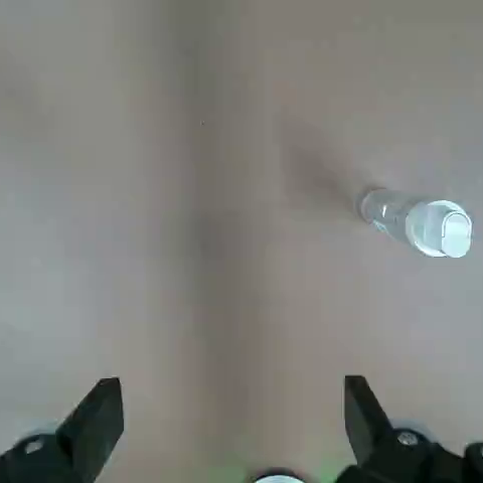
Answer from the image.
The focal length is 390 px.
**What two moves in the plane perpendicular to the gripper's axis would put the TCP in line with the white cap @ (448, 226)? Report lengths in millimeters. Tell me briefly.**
Move 192 millimeters to the right and 45 millimeters up.

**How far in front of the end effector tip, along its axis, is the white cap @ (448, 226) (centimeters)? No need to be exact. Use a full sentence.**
Depth-wise, along the approach, the white cap @ (448, 226) lies in front of the fingers by 23 centimeters.

